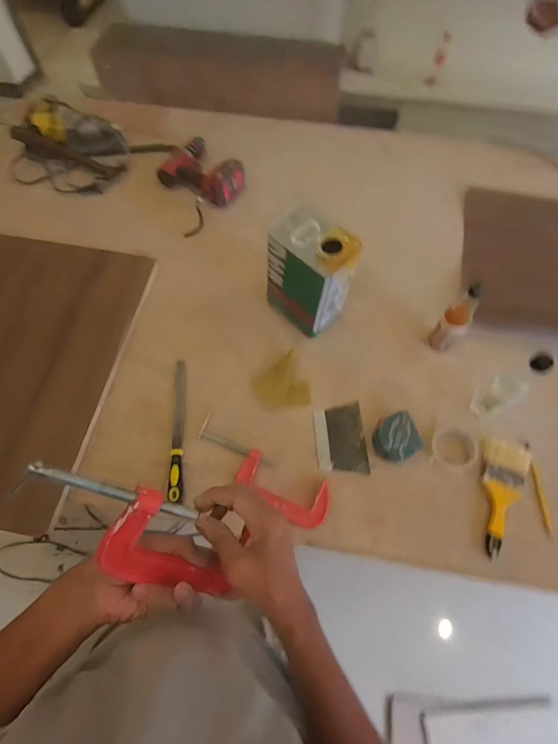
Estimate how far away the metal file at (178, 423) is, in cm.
75.9
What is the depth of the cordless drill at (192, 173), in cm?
104.4
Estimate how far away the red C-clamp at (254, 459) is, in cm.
73.5
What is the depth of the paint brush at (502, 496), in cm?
70.1
